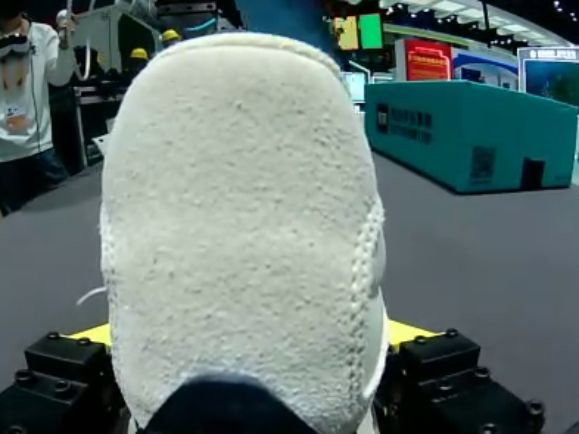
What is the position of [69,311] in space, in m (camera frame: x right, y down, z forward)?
(-0.136, 0.061, 0.154)

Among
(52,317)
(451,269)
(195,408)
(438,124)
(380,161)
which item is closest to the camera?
(195,408)

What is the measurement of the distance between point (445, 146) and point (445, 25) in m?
7.965

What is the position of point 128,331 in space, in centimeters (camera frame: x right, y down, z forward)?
(-3.1, 2.3, 5.4)

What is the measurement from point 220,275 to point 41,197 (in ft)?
1.623

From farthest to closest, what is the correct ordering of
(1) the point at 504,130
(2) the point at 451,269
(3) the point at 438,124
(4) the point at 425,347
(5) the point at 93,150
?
(5) the point at 93,150 > (3) the point at 438,124 > (1) the point at 504,130 > (2) the point at 451,269 > (4) the point at 425,347

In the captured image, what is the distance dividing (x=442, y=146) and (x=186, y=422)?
427 mm

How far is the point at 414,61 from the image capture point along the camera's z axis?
5.833 m

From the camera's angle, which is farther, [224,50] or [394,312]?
[394,312]

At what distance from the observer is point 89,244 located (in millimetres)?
240

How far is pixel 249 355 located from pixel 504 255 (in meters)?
0.247

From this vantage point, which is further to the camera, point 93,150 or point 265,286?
point 93,150

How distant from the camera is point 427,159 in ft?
1.386

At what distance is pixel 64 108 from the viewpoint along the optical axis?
1510 mm

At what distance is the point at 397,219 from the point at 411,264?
8.5 cm

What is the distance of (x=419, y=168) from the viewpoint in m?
0.451

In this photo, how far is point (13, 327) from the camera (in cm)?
12.8

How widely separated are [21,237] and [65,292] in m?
0.157

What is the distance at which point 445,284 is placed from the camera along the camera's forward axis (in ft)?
0.613

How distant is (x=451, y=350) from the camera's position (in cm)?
7.1

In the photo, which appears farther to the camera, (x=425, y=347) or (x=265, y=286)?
(x=425, y=347)

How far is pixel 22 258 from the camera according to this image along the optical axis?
0.208 m

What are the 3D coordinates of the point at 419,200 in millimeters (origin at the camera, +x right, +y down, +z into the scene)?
(150, -18, 339)
